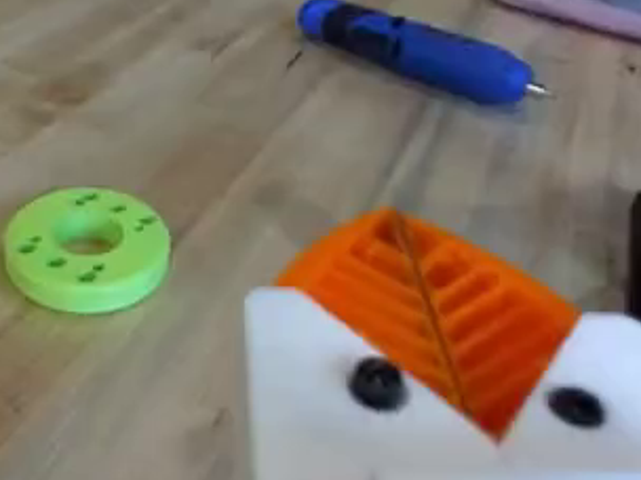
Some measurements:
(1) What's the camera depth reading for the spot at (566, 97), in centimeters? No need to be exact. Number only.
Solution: 70
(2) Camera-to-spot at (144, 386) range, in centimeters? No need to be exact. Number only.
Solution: 36
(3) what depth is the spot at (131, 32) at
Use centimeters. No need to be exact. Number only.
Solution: 66
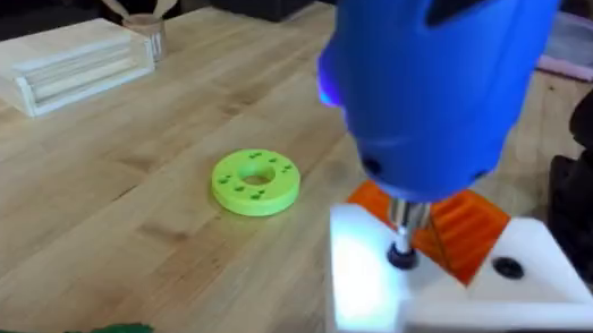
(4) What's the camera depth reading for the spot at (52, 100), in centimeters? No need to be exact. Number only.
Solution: 53
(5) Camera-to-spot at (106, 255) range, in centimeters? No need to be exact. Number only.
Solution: 36
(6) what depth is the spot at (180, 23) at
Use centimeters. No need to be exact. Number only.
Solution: 81
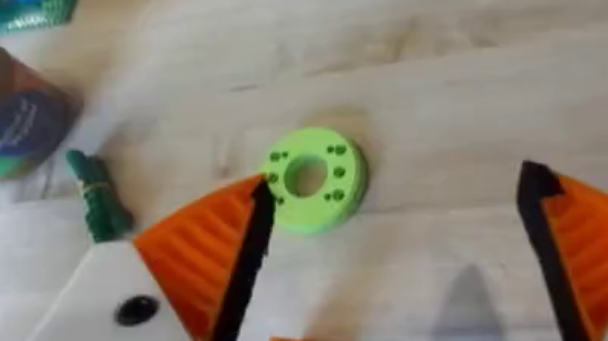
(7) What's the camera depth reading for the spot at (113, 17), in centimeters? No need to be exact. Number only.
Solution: 66
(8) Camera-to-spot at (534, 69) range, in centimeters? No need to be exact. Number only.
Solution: 43
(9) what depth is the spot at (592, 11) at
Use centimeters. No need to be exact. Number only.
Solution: 42
